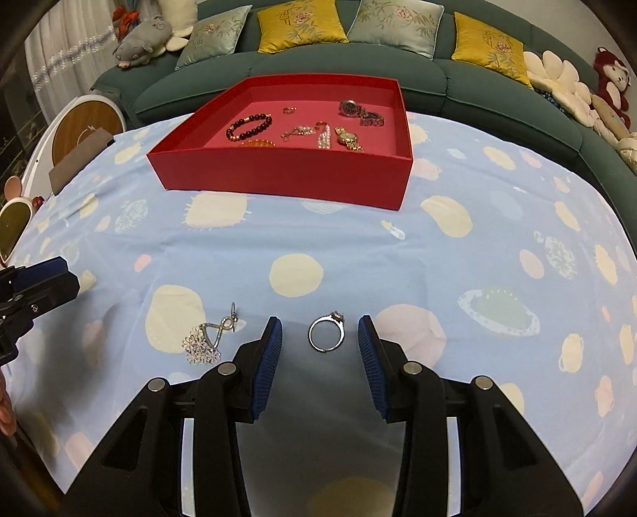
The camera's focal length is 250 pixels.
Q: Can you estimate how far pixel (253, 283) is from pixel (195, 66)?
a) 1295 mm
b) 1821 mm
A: a)
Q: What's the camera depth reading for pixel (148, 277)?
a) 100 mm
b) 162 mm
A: b)
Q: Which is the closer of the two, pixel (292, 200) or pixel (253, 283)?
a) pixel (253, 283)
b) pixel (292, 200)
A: a)
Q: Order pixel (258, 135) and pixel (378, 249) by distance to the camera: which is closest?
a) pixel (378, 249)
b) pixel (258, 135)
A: a)
